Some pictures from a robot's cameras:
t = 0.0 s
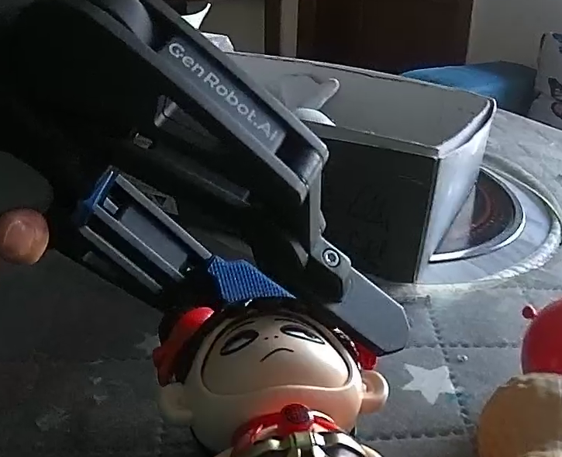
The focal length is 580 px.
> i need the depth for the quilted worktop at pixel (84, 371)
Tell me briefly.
Looks like 22.6 cm.
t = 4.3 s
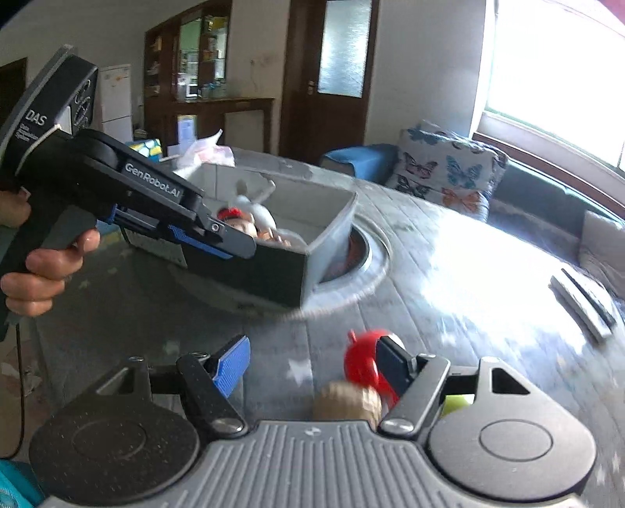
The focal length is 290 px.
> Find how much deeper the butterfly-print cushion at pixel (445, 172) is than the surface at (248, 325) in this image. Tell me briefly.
Roughly 114.0 cm.
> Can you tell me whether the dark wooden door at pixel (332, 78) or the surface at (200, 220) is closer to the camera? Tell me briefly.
The surface at (200, 220) is nearer the lens.
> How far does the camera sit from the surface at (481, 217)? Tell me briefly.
130.6 cm from the camera.
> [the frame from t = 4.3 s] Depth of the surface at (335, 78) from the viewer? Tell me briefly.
219.2 cm, roughly.
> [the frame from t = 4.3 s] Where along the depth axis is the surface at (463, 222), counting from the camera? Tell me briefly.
The surface at (463, 222) sits about 51.8 cm away.
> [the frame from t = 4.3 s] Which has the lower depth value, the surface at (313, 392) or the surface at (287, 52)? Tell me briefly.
I'd say the surface at (313, 392).
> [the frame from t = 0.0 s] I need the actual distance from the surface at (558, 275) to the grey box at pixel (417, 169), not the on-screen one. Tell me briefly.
Approximately 11.5 cm.
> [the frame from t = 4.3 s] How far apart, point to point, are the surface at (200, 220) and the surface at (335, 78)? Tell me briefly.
About 265.6 cm.
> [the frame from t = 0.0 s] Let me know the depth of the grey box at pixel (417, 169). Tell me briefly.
26.5 cm, roughly.
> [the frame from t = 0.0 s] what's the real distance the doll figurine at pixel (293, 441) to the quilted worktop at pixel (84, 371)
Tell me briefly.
Approximately 14.3 cm.
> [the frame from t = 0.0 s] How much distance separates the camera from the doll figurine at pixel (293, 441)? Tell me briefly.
It's roughly 11.2 cm from the lens.
